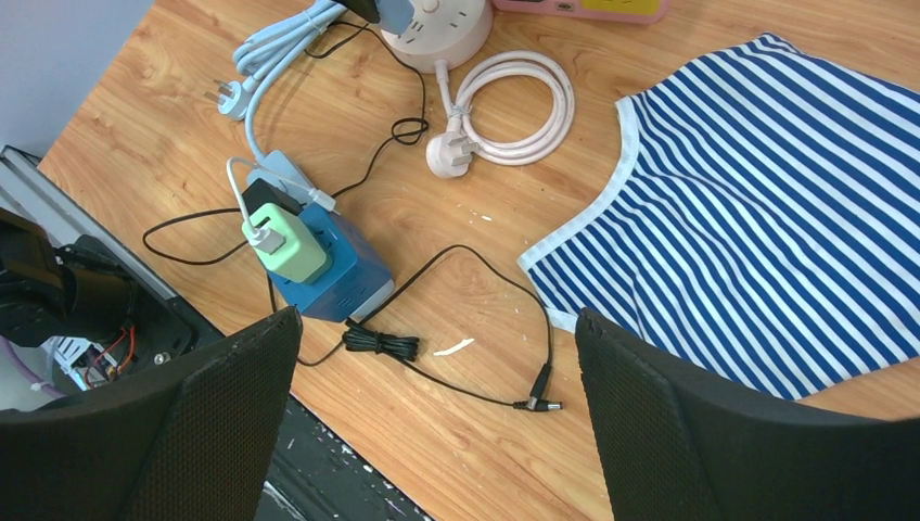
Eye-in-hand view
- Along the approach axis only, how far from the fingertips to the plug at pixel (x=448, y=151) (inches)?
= 8.8
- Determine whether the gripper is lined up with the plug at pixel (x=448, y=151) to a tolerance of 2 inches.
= no
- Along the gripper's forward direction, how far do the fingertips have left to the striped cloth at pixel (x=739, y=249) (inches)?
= 5.0
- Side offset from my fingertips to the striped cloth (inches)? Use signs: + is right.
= 7.8
